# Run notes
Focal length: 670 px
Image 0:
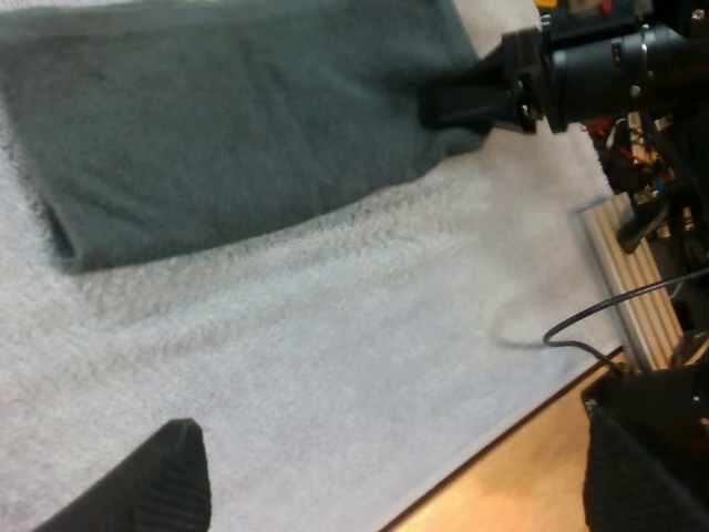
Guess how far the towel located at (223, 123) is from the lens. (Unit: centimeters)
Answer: 39.2 cm
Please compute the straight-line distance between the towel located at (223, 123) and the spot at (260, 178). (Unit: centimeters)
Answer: 3.8 cm
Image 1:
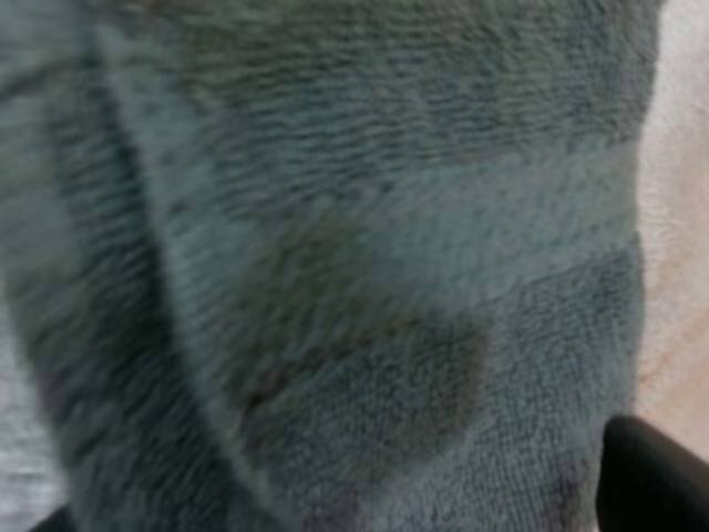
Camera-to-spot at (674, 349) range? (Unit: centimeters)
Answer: 26.2 cm
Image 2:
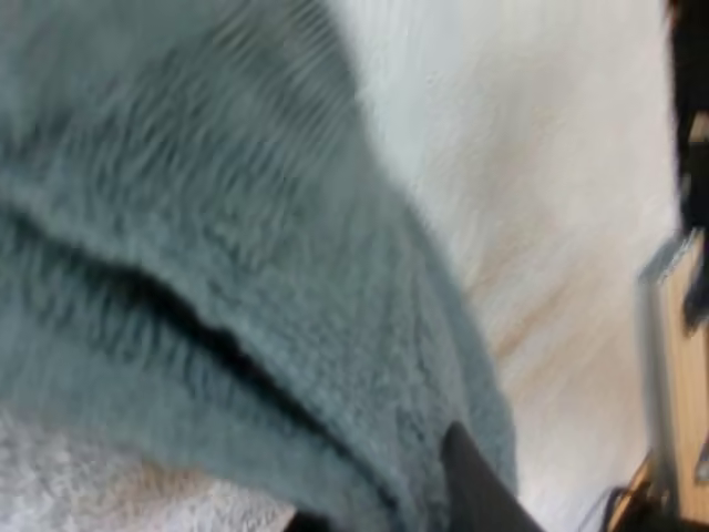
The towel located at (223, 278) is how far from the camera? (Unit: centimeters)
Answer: 11.7 cm
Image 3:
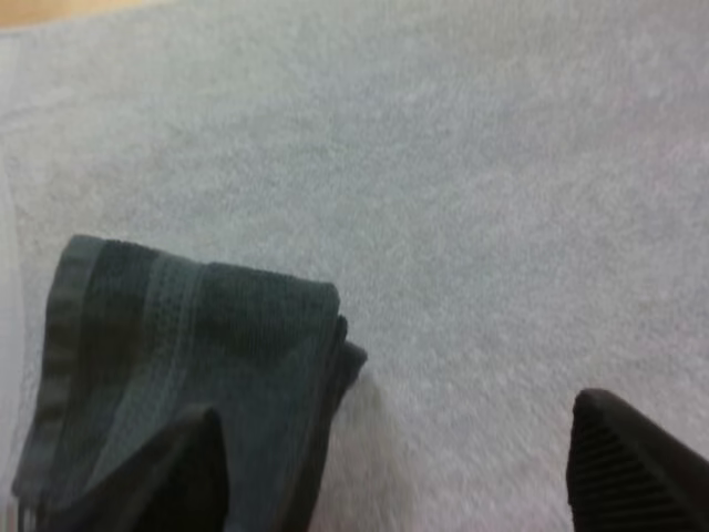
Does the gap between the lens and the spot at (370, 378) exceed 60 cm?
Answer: nope
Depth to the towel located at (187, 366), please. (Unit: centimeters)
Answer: 34.4 cm
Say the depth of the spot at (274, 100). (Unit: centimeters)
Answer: 51.3 cm
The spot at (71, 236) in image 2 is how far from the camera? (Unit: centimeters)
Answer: 10.3 cm
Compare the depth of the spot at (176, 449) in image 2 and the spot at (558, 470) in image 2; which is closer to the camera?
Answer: the spot at (176, 449) in image 2
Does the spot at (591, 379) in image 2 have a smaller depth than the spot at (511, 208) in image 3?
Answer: yep
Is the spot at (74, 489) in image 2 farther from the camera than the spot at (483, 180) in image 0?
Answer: nope
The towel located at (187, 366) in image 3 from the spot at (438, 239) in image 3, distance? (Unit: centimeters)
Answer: 18.6 cm
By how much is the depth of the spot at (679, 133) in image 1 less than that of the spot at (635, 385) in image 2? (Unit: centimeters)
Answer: 20.2 cm
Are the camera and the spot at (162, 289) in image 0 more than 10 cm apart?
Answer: yep
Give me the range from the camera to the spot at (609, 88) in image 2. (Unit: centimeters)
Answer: 36.7 cm
